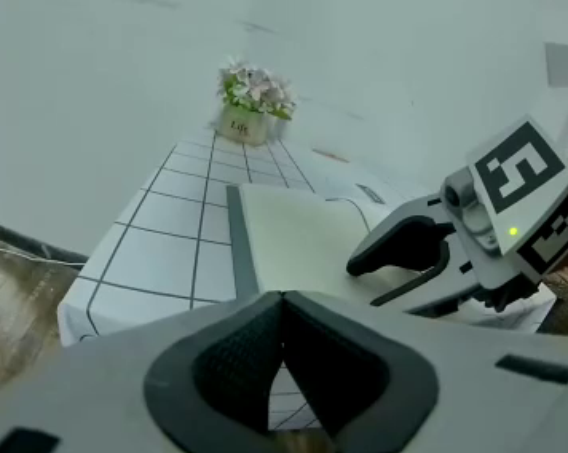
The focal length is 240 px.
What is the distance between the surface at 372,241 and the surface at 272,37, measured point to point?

~62.1 cm

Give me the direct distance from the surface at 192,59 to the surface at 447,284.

~72.3 cm

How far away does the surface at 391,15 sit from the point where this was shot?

~53.0 cm

